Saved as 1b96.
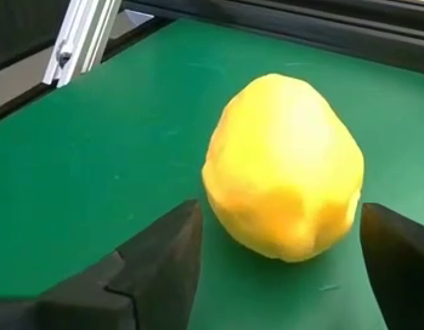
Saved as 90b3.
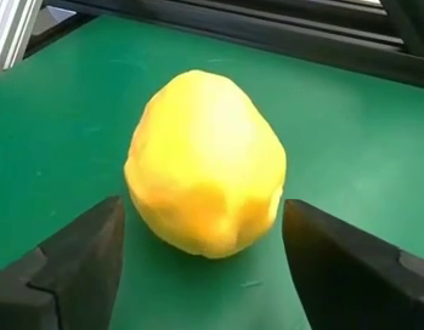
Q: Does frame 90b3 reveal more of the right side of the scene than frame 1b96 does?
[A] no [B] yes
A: [B] yes
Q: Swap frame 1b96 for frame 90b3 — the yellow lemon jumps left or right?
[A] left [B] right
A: [A] left
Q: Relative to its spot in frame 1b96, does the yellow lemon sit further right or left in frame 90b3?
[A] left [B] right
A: [A] left
